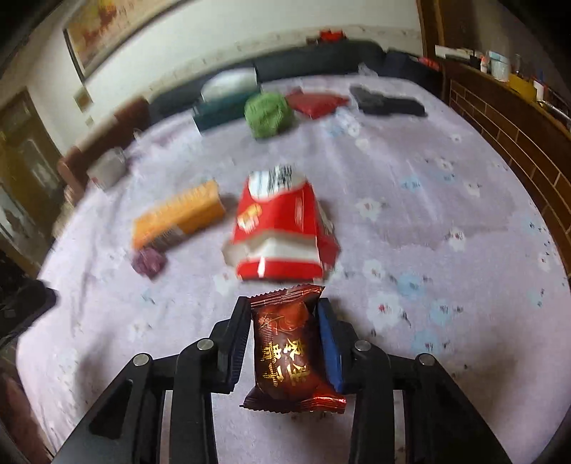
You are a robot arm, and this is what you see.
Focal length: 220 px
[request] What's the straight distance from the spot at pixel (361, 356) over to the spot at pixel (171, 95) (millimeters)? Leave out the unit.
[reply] 1848
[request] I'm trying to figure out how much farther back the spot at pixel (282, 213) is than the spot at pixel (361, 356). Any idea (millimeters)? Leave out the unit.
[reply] 79
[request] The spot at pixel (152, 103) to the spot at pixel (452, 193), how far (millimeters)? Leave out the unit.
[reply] 1963
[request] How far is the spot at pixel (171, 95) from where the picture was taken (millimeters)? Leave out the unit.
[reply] 1204
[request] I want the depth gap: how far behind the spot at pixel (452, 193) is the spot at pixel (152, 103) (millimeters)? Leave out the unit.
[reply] 1095
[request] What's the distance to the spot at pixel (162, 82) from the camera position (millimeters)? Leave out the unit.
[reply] 1264
